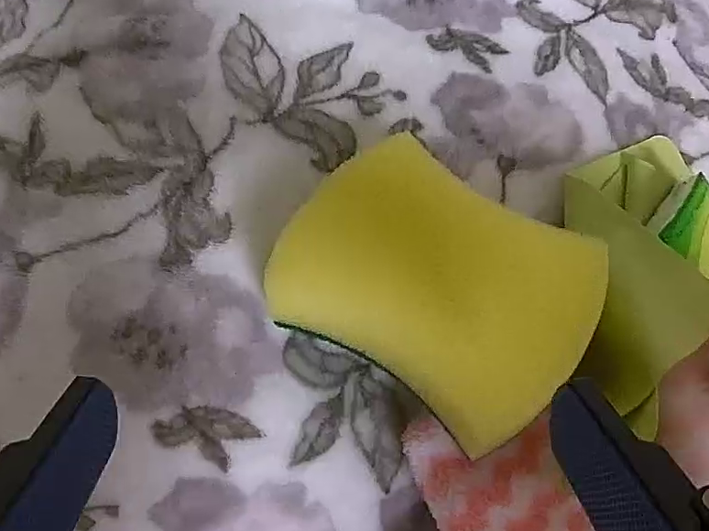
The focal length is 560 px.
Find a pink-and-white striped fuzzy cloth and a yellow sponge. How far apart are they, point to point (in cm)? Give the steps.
Pink-and-white striped fuzzy cloth: pixel (517, 530), depth ≈ 15.1 cm
Yellow sponge: pixel (461, 295), depth ≈ 16.2 cm
Difference across the image ≈ 7.7 cm
Depth difference = 16.2 - 15.1 = 1.1 cm
Distance = √(difference across the image² + depth difference²) = √(7.7² + 1.1²) = 7.8 cm
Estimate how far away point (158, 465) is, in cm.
17.8
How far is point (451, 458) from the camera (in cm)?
16.6
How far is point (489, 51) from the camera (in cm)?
24.3
